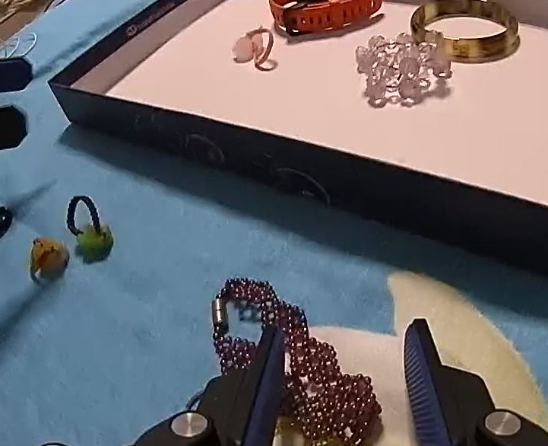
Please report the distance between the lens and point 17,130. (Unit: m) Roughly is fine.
0.17 m.
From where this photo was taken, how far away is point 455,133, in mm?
184 mm.
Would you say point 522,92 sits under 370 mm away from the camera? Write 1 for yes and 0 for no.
1
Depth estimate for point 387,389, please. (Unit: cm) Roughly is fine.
12 cm.
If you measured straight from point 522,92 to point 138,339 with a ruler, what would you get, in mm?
197 mm.
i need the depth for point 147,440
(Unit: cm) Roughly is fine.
8 cm.
